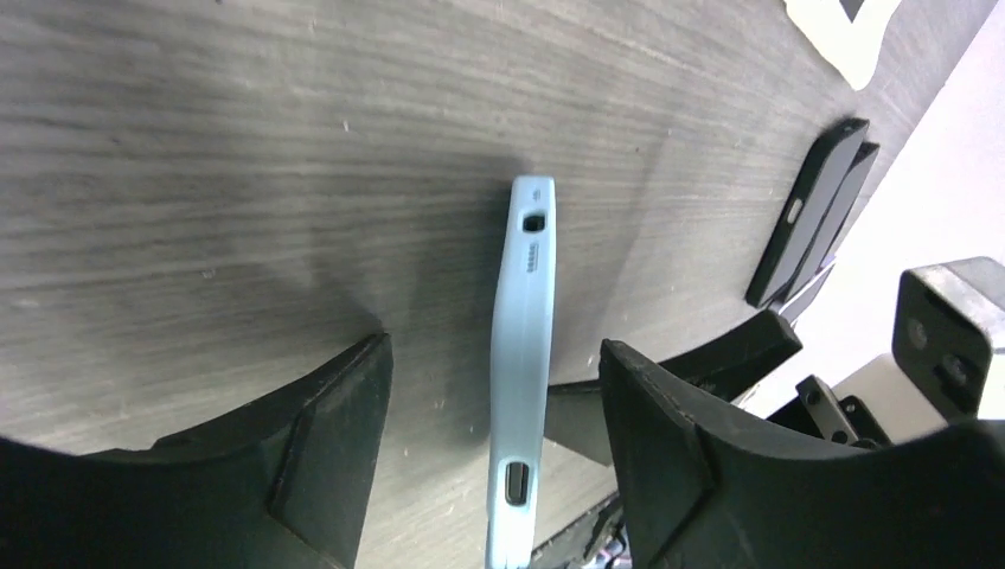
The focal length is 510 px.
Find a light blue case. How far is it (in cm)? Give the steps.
Pixel: (525, 293)
Edges: (490, 371), (547, 374)
Apparent size = sqrt((547 - 490)**2 + (374 - 371)**2) = 57 px
True size ~ 1.3 cm
Distance = focal length * true size / apparent size = 510 * 1.3 / 57 = 11.6 cm
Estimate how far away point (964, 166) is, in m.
0.560
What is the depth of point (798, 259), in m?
0.445
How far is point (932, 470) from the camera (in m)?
0.040
